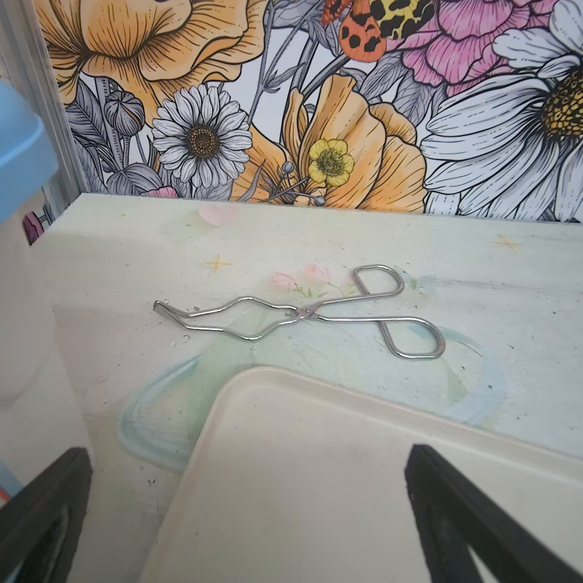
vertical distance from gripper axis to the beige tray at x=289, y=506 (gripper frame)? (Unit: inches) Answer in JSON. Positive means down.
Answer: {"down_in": 3.6}
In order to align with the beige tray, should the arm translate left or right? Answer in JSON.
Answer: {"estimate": "right"}
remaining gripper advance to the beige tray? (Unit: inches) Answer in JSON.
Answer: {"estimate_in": 1.7}
